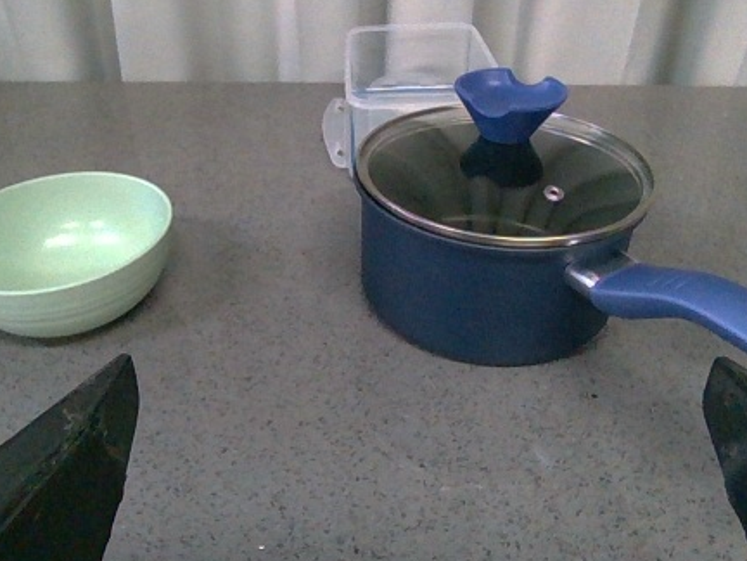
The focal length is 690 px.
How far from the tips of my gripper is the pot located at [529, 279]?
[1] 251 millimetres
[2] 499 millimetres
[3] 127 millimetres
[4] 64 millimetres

1

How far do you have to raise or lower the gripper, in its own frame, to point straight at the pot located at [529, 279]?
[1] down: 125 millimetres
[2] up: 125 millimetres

1

